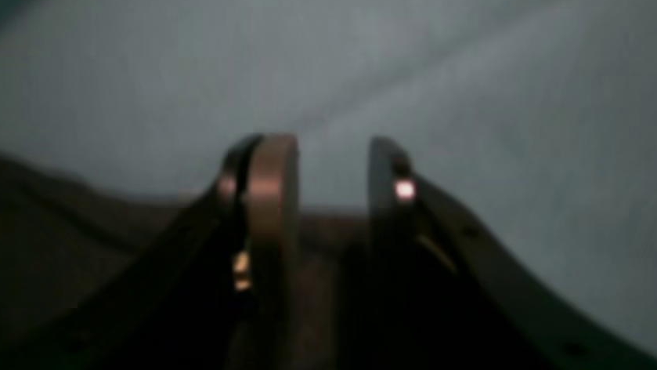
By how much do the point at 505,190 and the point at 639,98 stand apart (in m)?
0.045

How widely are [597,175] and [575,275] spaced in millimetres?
30

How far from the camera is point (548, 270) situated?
12.4 cm

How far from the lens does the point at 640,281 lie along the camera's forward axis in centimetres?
11.6

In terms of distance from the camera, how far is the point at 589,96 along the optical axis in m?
0.128

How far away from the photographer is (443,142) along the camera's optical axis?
0.467ft

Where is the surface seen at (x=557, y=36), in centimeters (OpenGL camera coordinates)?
(7.2, 4.7, -13.5)

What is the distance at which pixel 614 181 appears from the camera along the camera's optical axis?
4.82 inches

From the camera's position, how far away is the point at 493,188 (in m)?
0.134

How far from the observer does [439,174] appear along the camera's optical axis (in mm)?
141

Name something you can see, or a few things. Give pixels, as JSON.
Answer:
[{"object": "black fabric", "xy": [30, 252]}]

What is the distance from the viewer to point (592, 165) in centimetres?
12.5

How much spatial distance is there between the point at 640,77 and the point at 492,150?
45 millimetres

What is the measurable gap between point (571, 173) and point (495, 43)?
0.049 metres

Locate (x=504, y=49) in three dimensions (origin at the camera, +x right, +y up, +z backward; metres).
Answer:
(0.057, 0.044, -0.140)
